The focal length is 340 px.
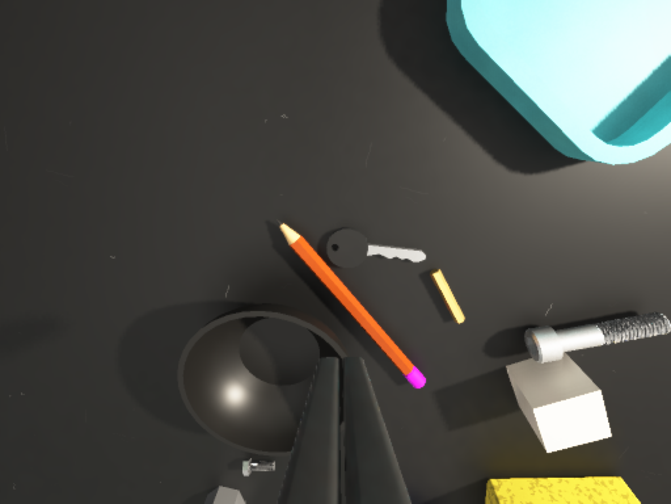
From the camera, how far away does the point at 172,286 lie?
19.5 cm

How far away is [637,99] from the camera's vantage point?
14.8 cm

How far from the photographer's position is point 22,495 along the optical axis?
268 millimetres

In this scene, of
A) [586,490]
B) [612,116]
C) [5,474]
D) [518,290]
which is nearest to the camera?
[612,116]

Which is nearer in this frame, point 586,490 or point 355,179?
point 355,179

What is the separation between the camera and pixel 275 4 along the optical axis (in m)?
0.145

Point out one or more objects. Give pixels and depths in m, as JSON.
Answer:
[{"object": "pencil", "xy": [351, 305], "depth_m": 0.185}, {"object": "bolt", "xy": [256, 466], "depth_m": 0.235}, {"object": "cube", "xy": [560, 402], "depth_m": 0.171}, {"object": "key", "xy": [359, 248], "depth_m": 0.178}]

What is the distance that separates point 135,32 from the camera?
151mm

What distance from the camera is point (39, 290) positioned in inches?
7.89

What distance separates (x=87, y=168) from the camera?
17.3 cm

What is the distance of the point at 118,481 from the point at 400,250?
27.8 centimetres

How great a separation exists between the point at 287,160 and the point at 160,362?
0.154m

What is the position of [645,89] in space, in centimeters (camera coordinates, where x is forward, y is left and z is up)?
(14.7, -13.5, 7.1)

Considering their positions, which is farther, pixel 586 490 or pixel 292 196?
pixel 586 490

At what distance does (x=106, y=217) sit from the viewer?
0.598 feet

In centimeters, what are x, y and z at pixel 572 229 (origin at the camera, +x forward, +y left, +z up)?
(17.3, -12.2, 1.2)

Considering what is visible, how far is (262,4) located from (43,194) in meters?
0.150

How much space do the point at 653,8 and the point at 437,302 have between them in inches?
6.14
